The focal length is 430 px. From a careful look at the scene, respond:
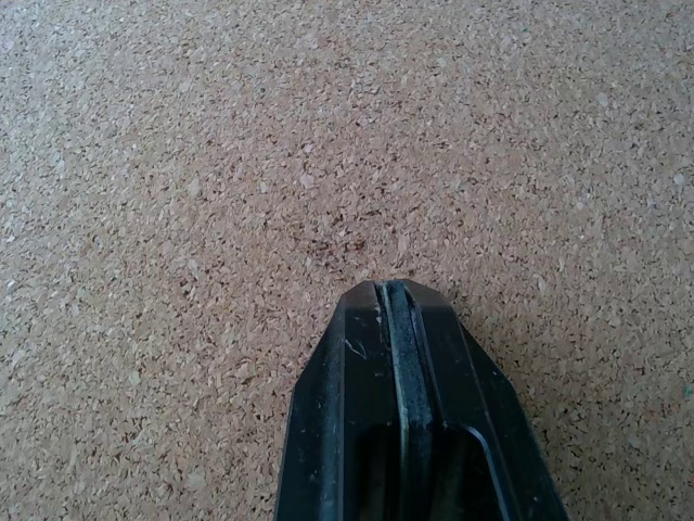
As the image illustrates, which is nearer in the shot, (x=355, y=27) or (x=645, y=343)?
(x=645, y=343)

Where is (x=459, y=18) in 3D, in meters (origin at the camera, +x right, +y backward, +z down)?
(0.036, -0.137, -0.078)

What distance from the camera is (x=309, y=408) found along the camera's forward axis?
0.216 feet

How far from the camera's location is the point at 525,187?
0.373 feet

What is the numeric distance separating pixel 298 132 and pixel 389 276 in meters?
0.052

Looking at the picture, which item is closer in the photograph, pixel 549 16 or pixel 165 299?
pixel 165 299

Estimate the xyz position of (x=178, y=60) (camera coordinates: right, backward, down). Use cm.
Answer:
(-5.7, -14.2, -6.7)

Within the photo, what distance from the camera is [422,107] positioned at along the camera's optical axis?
0.412 feet

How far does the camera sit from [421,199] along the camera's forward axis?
0.115 meters

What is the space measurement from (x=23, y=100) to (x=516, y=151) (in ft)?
0.524

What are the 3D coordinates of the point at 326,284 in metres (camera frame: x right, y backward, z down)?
(-0.005, -0.109, 0.006)

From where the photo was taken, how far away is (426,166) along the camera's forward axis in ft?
0.389

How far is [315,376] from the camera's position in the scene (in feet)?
0.242

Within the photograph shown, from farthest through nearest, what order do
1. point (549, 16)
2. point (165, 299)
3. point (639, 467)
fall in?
point (549, 16), point (165, 299), point (639, 467)

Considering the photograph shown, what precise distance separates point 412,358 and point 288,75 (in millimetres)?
103

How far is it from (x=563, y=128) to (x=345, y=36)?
74mm

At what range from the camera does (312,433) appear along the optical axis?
2.42 inches

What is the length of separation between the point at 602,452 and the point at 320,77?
124 millimetres

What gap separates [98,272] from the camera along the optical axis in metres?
0.116

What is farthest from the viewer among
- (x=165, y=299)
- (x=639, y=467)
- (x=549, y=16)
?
(x=549, y=16)

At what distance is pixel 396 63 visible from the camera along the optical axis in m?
0.132

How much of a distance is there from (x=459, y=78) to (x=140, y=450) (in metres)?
0.132
